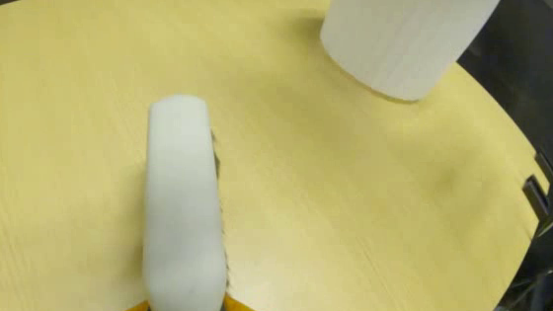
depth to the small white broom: 127 mm
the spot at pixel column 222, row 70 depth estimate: 384 mm
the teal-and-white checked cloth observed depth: Teal-and-white checked cloth not found
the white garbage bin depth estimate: 375 mm
